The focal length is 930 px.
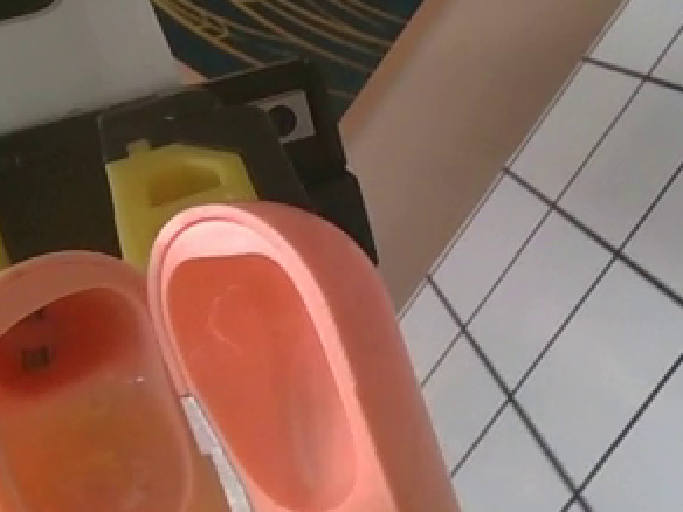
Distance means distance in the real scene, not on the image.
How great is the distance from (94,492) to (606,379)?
15.05 inches

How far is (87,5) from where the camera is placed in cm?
16.7

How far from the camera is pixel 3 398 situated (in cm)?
10.0

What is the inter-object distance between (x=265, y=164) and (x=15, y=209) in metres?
0.041

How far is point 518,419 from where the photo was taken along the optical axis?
498 mm

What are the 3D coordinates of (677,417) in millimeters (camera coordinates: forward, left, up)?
(391, -146, -70)

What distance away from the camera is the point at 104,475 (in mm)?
102

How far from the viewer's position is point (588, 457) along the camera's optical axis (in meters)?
0.429

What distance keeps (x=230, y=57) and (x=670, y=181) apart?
35.9 cm

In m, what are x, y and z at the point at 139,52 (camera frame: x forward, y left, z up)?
(0.175, 0.037, 0.038)

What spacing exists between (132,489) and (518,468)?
1.306ft

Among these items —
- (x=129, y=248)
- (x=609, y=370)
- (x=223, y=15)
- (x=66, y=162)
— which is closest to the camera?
(x=129, y=248)

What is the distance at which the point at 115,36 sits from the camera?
0.172m

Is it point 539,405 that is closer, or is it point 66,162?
point 66,162

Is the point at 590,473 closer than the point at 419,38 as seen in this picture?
Yes

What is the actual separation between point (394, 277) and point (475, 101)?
0.520 ft

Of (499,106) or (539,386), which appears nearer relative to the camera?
(539,386)

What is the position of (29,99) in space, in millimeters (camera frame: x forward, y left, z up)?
(170, 55, 28)

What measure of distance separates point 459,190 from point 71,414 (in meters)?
0.667

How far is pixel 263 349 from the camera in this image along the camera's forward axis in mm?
89

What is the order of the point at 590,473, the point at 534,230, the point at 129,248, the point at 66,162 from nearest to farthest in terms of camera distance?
the point at 129,248 < the point at 66,162 < the point at 590,473 < the point at 534,230

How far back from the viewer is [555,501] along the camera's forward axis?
0.432 metres

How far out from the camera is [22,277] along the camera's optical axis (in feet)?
0.317
